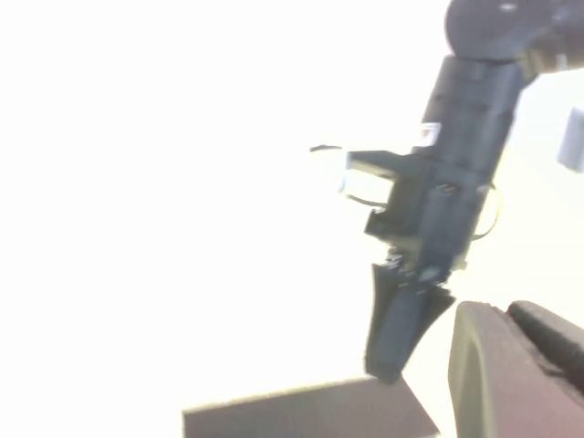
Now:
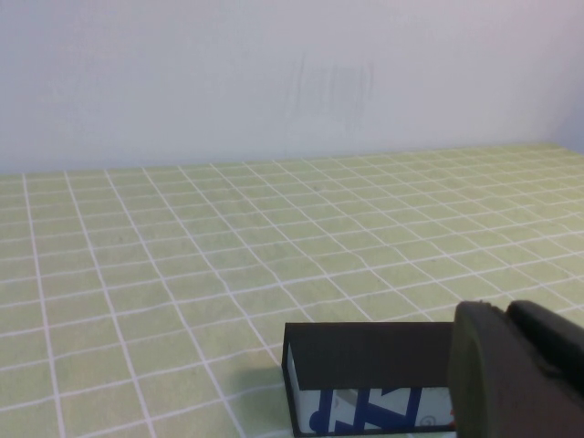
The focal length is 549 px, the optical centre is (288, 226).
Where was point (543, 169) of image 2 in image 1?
hidden
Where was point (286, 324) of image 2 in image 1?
[185, 413]
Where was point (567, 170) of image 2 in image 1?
hidden
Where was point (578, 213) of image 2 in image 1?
hidden
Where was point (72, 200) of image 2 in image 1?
out of view
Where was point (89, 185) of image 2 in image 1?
out of view
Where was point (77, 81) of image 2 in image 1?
out of view
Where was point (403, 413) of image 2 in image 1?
out of view
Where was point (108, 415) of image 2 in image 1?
out of view
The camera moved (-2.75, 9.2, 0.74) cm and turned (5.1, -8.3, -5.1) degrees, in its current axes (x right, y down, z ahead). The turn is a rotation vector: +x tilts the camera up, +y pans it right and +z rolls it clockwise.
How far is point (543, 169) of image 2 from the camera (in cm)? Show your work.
Same point in image 1: hidden, so can't triangulate
Depth ≈ 85.1 cm
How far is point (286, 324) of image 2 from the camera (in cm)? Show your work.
Same point in image 1: (185, 413)
Lens distortion: small
Without the rotation = (185, 413) rotated by (-5.1, 8.3, 5.1) degrees = (245, 459)
Parallax in y = 459 - 324 = 135 px
Pixels from centre = 459 - 226 = 233 px
Depth = (focal length × move down - pixels from centre × move ahead) / parallax = (549 × 9.2 - 233 × 0.74) / 135 = (5050.8 - 172.42) / 135 = 4878.38 / 135 = 36.1 cm
